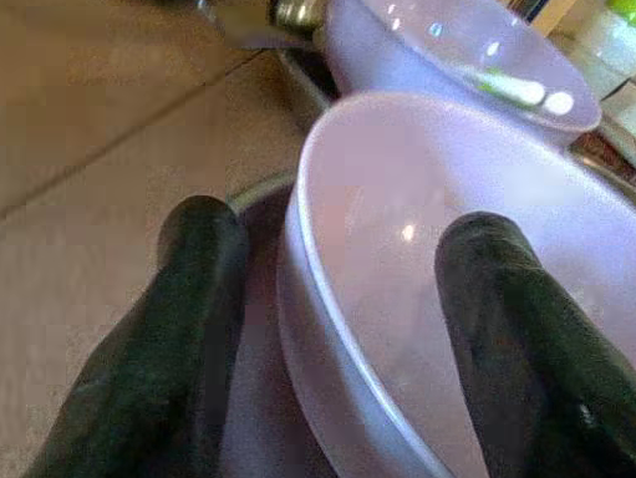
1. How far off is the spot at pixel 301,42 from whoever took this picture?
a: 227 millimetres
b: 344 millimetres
a: 227 millimetres
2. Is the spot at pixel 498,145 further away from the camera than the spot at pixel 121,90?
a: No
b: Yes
a: No
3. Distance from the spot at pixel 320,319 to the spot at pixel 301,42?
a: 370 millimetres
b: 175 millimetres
b: 175 millimetres
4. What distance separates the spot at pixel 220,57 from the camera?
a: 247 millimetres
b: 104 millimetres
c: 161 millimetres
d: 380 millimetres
a: 247 millimetres
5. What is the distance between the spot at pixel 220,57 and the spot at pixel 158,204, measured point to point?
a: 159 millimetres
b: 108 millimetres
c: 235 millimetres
b: 108 millimetres
